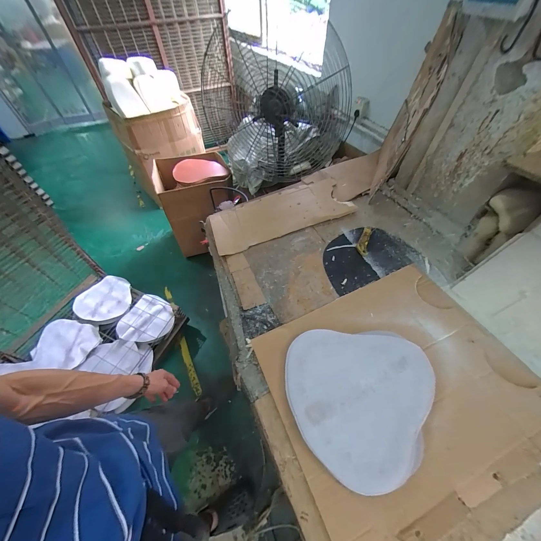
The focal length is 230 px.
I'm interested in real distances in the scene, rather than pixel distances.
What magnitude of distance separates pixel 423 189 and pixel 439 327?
1.794 ft

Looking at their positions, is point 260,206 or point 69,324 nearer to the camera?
point 260,206

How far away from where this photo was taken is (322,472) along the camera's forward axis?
1.682 feet

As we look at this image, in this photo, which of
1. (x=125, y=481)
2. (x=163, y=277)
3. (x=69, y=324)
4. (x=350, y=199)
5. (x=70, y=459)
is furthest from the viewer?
(x=163, y=277)

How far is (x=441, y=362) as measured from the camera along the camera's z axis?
0.627 metres

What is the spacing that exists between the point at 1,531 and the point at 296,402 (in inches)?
18.96

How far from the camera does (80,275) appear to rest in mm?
1499

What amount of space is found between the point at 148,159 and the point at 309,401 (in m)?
2.331

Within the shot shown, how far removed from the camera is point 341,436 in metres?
0.511

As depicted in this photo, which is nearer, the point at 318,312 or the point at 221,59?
the point at 318,312

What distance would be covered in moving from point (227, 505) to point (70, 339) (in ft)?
3.809

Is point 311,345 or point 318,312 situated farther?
point 318,312

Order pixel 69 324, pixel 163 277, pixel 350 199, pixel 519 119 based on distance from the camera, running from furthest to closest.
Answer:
pixel 163 277 → pixel 69 324 → pixel 350 199 → pixel 519 119

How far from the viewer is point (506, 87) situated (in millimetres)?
627

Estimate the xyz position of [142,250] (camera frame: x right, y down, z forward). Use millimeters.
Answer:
(-1103, -171, 1992)

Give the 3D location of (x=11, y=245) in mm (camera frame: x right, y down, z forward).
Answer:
(-1198, -116, 1071)

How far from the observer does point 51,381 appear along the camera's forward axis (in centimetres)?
37.7

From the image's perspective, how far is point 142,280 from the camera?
1.933 metres

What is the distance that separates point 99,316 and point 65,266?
0.355 meters

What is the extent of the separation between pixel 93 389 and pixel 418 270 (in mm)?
945

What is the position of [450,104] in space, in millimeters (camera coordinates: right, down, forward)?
(573, -529, 736)

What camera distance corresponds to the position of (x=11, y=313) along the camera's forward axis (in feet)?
3.888

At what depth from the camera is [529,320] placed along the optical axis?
62.5cm
